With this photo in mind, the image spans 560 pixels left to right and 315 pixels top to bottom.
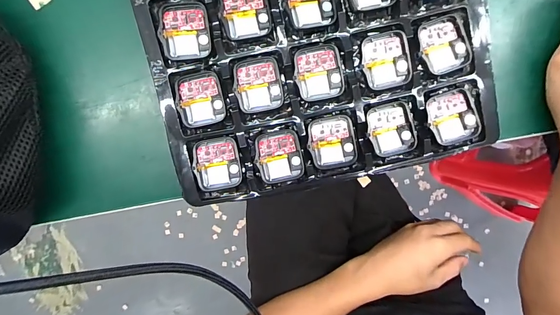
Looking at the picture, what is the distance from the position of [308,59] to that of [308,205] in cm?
19.3

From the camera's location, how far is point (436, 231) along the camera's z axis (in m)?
0.38

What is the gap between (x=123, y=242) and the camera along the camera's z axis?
101.2cm

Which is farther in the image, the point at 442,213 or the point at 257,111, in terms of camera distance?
the point at 442,213

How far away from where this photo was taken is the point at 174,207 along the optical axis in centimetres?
100.0

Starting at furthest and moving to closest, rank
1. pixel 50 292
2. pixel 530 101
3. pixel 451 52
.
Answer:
pixel 50 292, pixel 530 101, pixel 451 52

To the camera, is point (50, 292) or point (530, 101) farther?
point (50, 292)

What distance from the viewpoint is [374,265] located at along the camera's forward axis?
1.270 ft

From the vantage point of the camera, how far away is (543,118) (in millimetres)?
279

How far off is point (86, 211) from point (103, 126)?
82mm

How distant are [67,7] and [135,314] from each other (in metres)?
1.09

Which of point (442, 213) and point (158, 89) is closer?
point (158, 89)

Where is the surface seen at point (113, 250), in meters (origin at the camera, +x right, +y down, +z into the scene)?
(-0.540, 0.301, 1.011)

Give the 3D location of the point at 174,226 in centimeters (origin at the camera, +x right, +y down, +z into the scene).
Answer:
(-34.2, 22.3, 100.8)

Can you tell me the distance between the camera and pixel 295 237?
0.40 m

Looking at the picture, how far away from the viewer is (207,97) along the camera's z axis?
0.841 ft

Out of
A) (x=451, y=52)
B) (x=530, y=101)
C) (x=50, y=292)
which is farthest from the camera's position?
(x=50, y=292)

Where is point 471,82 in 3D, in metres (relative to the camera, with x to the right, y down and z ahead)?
(0.156, -0.061, 0.254)

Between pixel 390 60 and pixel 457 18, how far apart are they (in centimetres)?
6.0

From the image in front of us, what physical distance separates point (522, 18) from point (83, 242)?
1.15 meters

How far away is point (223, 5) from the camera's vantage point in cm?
24.2

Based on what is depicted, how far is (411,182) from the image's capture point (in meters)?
1.02

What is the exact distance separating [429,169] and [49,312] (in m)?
1.32
